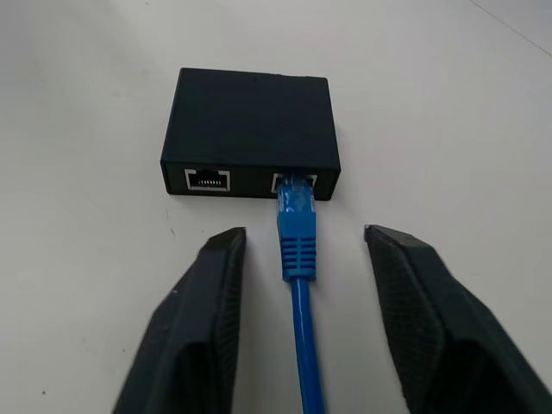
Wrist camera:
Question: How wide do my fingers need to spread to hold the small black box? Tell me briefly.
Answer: Looks like 2.2 inches.

